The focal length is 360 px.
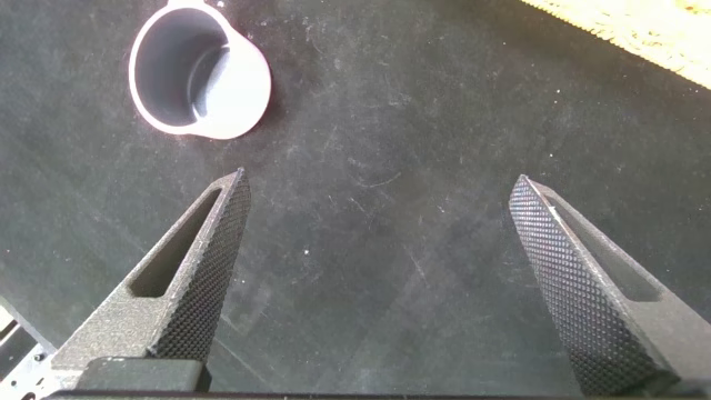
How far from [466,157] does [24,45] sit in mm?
427

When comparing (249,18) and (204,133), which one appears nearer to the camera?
(204,133)

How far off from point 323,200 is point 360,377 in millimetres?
135

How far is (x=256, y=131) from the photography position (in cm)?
28.7

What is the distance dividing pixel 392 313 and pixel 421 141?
0.410 feet

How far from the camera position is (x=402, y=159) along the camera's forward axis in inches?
10.07

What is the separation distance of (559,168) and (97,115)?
1.263ft

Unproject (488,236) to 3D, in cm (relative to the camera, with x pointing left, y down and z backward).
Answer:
(-9.1, 2.2, -24.2)

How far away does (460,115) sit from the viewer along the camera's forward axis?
24.4cm

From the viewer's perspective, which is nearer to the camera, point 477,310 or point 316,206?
point 477,310

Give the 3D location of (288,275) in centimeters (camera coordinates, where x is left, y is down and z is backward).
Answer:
(5.1, 5.6, -28.4)

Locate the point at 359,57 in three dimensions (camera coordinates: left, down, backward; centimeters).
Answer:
(-0.4, -10.7, -26.2)

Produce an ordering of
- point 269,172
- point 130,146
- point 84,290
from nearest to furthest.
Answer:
point 269,172 → point 130,146 → point 84,290

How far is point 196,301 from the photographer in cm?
8.9

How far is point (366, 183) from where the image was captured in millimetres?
264

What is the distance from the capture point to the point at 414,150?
0.831 feet

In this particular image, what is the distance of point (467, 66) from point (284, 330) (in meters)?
0.238

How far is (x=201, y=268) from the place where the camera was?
9.4cm

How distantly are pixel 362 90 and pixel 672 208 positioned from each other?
0.208 meters

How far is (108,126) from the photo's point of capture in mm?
326

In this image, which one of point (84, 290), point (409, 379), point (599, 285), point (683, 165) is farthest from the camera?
point (84, 290)

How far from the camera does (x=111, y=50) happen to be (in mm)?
322

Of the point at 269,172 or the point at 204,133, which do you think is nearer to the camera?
the point at 204,133
